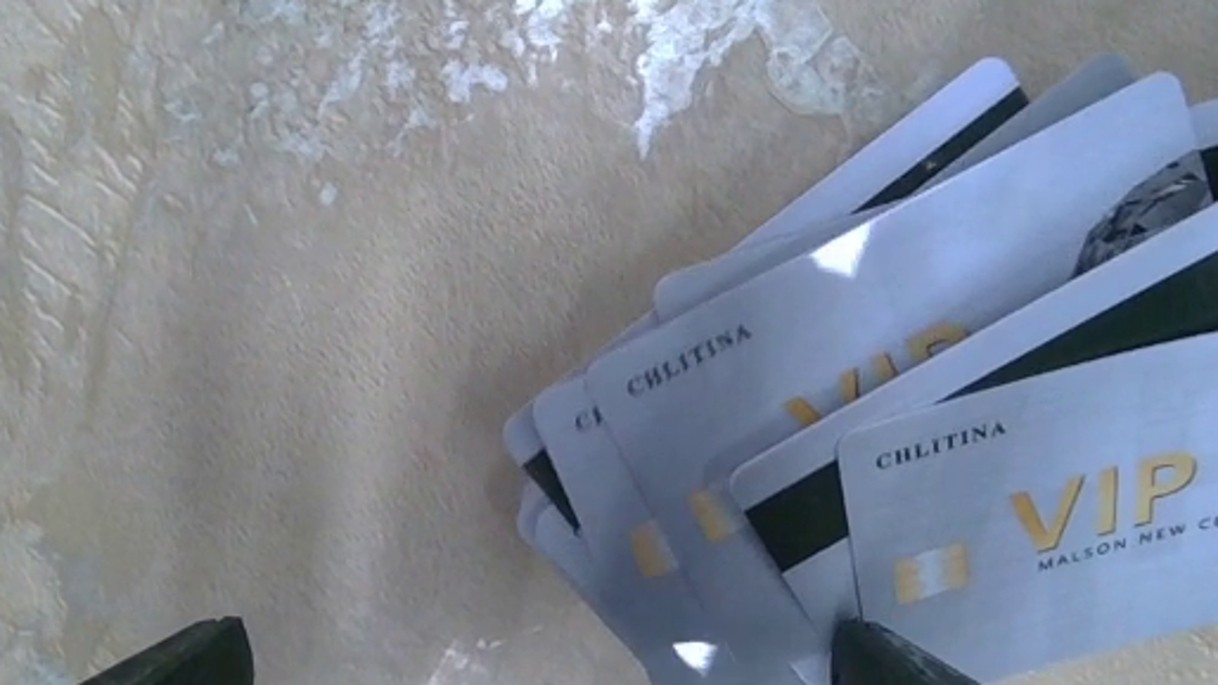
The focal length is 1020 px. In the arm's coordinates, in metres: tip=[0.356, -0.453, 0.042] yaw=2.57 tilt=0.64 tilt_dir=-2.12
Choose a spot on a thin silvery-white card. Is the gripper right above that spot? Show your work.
Thin silvery-white card: at (1088, 508)
Where the gripper would land: (545, 584)
Gap right in the image ≈ 0.077 m
Gap up in the image ≈ 0.020 m
Image right, in the arm's axes = (cos(yaw), sin(yaw)) = (cos(2.57), sin(2.57)) = (-0.841, 0.541)
Image up, in the arm's axes = (-sin(yaw), cos(yaw)) = (-0.541, -0.841)
Move = gap right × image right + gap up × image up = 0.077 × (-0.841, 0.541) + 0.020 × (-0.541, -0.841) = (-0.076, 0.025) m
Target = tip + move = (0.356, -0.453) + (-0.076, 0.025) = (0.280, -0.428) m
Length of the move = √((-0.076)² + 0.025²) = 0.080 m
Lined up (within 0.02 m)? 0.080 ≥ 0.02, so no
